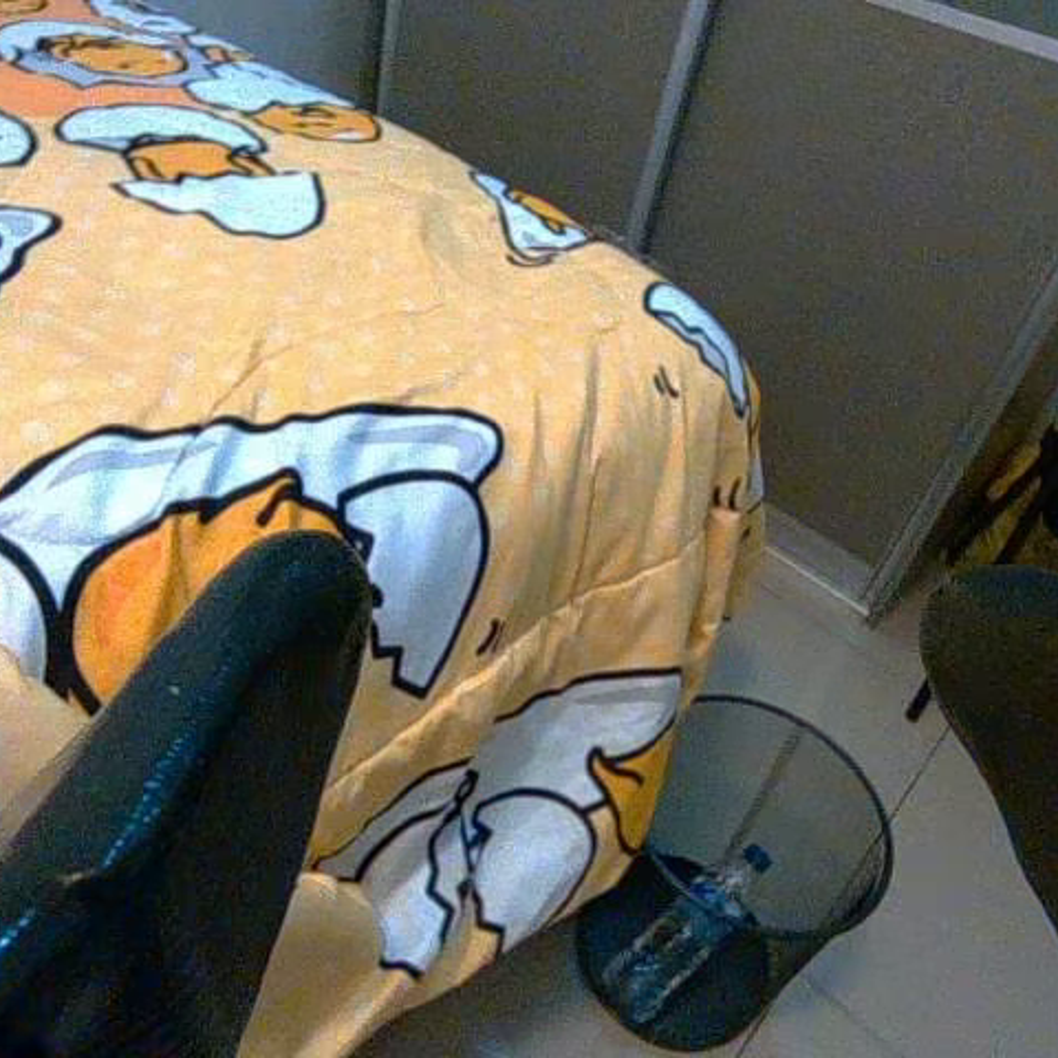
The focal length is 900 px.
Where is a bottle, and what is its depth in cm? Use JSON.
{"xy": [699, 920], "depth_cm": 83.3}
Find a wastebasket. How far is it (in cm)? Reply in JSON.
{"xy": [768, 858], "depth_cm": 89.2}
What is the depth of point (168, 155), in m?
0.625
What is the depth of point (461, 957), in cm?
55.4
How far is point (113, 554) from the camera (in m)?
0.358
